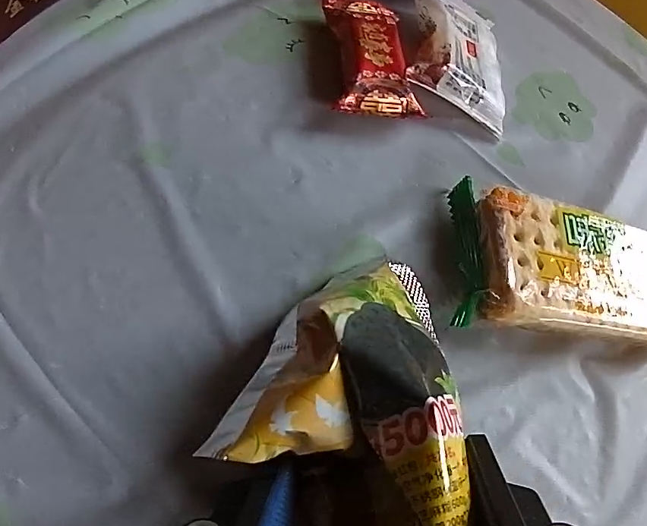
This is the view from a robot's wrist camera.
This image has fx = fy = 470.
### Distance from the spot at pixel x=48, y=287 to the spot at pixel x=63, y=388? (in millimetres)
33 millimetres

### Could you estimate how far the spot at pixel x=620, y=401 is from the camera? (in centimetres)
13.9 centimetres

